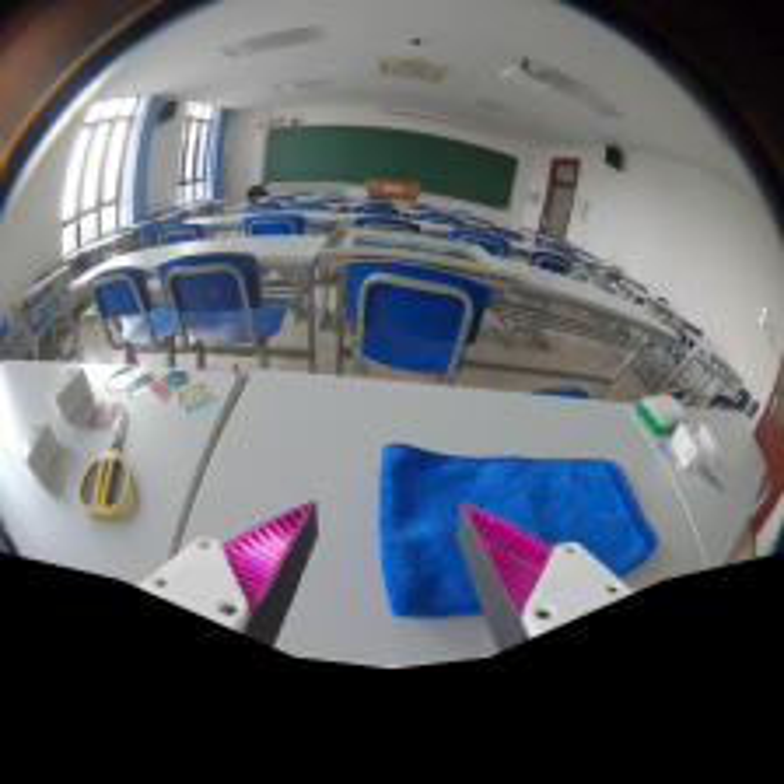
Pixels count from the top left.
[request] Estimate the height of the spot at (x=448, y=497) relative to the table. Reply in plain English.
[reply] It's 1.6 cm up.
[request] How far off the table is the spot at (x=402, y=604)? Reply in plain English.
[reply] It's 2.0 cm up.
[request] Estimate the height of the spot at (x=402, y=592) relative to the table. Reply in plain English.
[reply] Its height is 2.2 cm.
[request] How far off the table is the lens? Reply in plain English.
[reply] The camera is at 23.0 cm.
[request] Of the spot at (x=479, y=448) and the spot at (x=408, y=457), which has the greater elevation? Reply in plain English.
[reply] The spot at (x=408, y=457) is higher.
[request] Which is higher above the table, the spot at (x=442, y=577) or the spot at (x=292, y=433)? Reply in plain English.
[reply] The spot at (x=442, y=577) is higher.
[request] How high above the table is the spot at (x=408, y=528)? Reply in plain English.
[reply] It's 2.1 cm up.
